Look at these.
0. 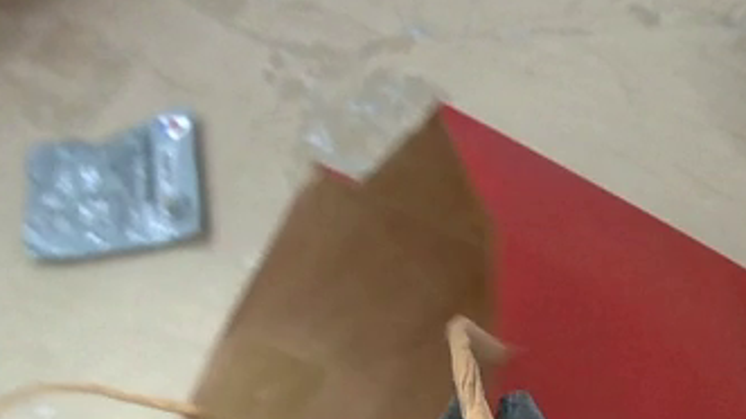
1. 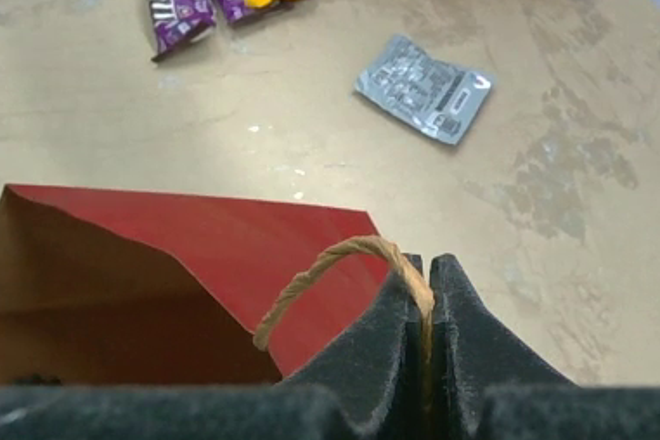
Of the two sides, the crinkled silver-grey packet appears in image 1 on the right.
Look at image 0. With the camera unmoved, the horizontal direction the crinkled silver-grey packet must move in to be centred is right.
